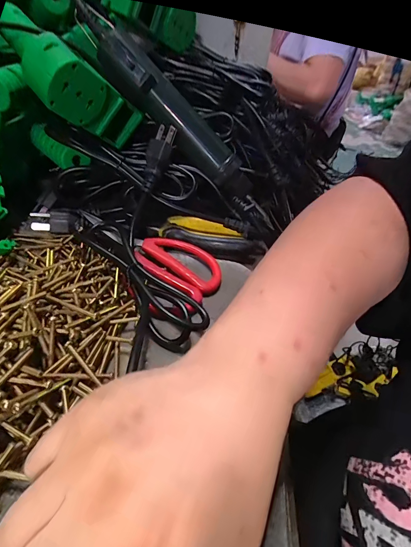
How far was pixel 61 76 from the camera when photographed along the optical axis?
10.19 inches

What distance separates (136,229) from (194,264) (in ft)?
0.262

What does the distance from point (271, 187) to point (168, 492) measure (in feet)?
1.138

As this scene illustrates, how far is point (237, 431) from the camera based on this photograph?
120 millimetres

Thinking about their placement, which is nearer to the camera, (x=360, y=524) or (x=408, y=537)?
(x=408, y=537)

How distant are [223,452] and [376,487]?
108 mm

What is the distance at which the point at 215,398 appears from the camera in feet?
0.421

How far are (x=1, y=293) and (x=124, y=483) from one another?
185 millimetres

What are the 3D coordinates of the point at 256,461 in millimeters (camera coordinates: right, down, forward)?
(19, 72, 119)

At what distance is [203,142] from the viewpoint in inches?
13.21

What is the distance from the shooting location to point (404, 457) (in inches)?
6.52

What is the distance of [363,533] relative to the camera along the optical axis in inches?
6.26

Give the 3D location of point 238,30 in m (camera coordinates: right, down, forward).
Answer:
(0.048, -0.353, 0.444)

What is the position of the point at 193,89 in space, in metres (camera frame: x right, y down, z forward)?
(-0.015, -0.227, 0.377)

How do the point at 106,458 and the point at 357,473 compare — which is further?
the point at 357,473

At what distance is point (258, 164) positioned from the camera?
387mm

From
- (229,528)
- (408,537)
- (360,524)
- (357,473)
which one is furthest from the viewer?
(357,473)

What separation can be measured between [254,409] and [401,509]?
0.313 feet

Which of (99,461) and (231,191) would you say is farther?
(231,191)

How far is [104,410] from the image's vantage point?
0.417 ft

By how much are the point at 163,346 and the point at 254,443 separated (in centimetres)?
13.3

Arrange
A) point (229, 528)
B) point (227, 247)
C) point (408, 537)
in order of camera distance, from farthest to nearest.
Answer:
point (227, 247) → point (408, 537) → point (229, 528)

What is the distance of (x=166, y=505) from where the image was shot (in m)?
0.101
